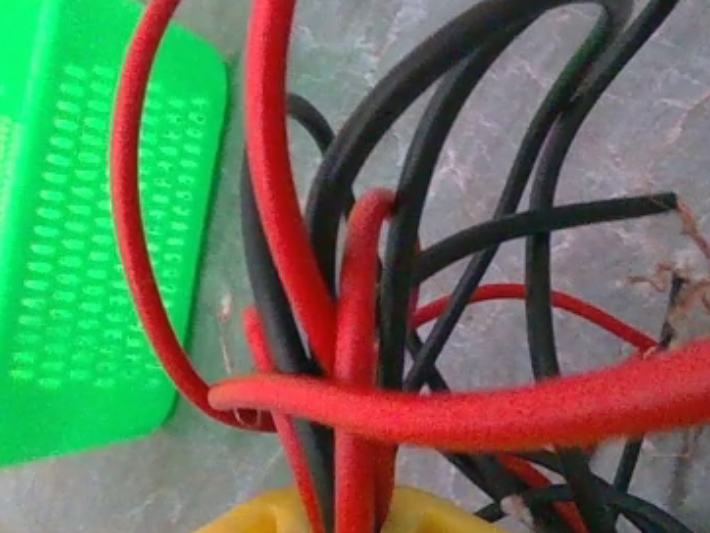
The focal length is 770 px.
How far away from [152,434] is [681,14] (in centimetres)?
31.9

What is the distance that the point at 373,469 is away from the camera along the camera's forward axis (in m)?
0.067

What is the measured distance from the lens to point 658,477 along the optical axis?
0.559 ft

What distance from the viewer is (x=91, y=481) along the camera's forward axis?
45.9cm

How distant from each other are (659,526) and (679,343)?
42 millimetres

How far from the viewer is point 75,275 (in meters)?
0.317

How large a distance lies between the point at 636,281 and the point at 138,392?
0.796 feet

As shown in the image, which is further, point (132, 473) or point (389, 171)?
point (132, 473)

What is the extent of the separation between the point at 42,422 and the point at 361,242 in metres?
0.289

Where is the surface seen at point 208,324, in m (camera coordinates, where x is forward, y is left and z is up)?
(0.359, 0.068, -0.027)

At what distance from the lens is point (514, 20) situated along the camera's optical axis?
0.073 meters

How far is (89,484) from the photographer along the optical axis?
1.505ft

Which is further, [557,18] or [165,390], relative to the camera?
[165,390]

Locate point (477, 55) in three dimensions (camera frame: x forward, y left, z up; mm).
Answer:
(84, -13, 23)

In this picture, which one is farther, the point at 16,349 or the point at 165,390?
the point at 165,390

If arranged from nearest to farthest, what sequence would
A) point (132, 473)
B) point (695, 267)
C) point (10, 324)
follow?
1. point (695, 267)
2. point (10, 324)
3. point (132, 473)

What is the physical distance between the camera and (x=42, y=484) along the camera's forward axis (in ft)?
1.754

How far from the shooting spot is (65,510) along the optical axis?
0.489m

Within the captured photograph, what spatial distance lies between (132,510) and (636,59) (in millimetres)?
337

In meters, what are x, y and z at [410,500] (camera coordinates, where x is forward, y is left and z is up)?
(0.088, -0.006, -0.027)

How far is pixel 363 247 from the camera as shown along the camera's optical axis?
6.9cm

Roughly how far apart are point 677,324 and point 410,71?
0.124 meters

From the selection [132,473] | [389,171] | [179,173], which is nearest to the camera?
[389,171]
